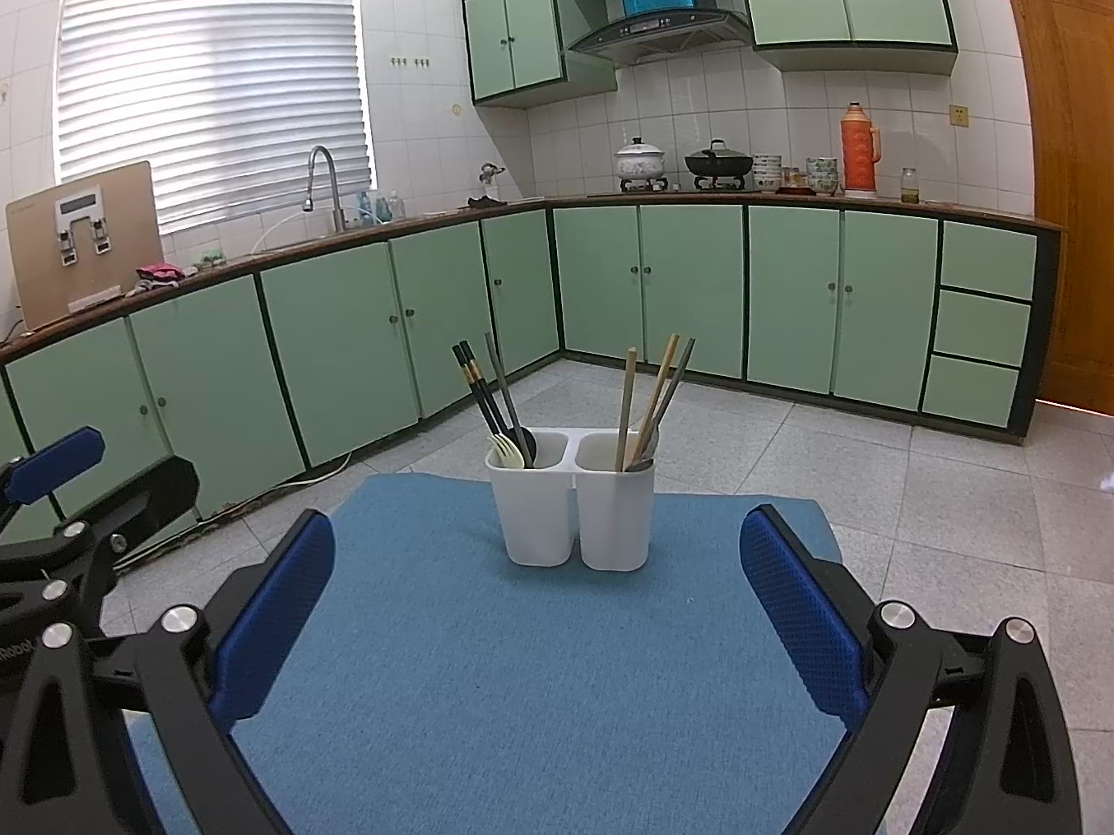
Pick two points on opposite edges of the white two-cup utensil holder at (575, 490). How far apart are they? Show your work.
Physical size ≈ 14.3 cm
Edges: (494, 496), (652, 501)
Size in pixels = √((652 − 494)² + (501 − 496)²) = 158 px
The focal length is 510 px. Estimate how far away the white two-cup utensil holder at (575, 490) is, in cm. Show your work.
Depth = focal length × physical size / size in pixels = 510 × 14.3 / 158 = 46.2 cm
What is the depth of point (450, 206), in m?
2.50
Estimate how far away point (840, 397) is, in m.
1.65
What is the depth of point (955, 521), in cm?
98.9
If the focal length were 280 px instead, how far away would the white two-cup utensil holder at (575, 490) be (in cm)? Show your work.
Depth = focal length × physical size / size in pixels = 280 × 14.3 / 158 = 25.3 cm
